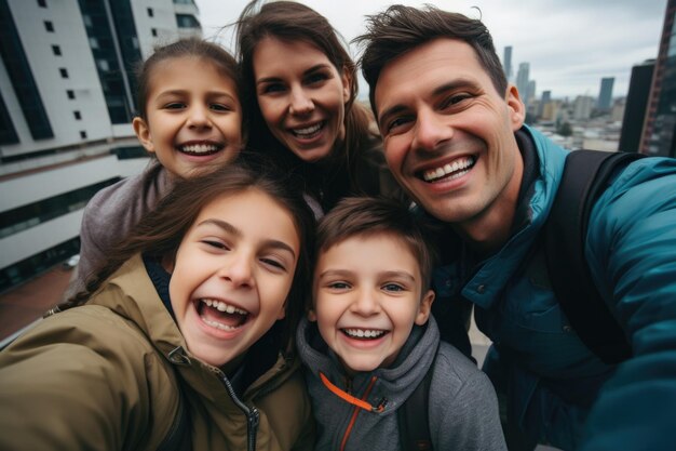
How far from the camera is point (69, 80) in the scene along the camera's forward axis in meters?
26.6

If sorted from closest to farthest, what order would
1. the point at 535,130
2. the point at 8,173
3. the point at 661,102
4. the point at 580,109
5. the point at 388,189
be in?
the point at 535,130 → the point at 388,189 → the point at 8,173 → the point at 661,102 → the point at 580,109

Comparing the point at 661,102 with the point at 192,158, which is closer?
the point at 192,158

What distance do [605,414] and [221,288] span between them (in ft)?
4.28

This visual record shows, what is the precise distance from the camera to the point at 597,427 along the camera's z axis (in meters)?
0.58

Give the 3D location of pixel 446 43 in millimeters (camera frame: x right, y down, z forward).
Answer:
(573, -958, 1680)

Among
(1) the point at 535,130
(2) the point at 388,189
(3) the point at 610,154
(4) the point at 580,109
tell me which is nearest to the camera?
(3) the point at 610,154

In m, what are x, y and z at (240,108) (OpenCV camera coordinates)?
(-0.68, -0.81, 2.21)

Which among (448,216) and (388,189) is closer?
(448,216)

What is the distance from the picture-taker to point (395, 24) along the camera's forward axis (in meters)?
1.78

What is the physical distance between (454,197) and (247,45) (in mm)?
1718

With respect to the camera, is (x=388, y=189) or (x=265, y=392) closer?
(x=265, y=392)

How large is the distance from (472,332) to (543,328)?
367 centimetres

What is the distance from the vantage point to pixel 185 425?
127 centimetres

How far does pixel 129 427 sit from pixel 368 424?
3.45ft

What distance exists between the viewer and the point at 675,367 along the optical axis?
1.90 feet

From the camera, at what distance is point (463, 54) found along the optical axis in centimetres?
168

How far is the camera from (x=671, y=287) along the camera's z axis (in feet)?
2.60

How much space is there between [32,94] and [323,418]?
32475 mm

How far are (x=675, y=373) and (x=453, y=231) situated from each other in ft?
4.70

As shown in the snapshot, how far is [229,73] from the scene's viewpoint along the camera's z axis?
2168mm

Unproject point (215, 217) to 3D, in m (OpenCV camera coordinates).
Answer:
(-0.60, -0.04, 1.56)

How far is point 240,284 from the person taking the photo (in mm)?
1408
